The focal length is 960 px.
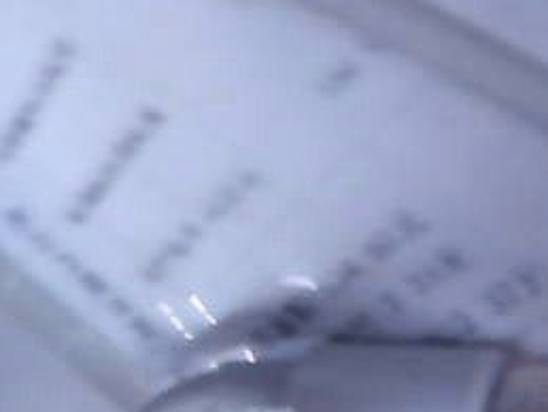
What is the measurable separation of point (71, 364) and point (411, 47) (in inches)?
2.74

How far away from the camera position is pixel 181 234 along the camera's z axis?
0.105 meters

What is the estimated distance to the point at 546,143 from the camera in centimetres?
8.3

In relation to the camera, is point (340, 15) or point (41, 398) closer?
point (340, 15)

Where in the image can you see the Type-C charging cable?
(389, 391)

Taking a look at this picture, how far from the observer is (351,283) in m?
0.099

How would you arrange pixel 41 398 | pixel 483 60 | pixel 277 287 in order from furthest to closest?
1. pixel 41 398
2. pixel 277 287
3. pixel 483 60

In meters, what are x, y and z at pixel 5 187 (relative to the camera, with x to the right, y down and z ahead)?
(-0.032, -0.002, 0.112)

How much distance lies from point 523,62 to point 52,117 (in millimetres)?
49

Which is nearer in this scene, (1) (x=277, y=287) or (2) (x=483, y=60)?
(2) (x=483, y=60)

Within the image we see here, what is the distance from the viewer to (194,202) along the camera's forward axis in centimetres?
10.1

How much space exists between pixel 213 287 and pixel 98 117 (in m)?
0.023

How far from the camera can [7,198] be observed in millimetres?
113

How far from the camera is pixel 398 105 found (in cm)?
8.6

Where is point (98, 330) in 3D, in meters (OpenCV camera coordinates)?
(-0.022, 0.016, 0.121)

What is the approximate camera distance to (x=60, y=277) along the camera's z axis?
0.118 meters

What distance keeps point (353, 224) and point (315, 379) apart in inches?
0.66

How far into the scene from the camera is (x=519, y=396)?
0.305 feet
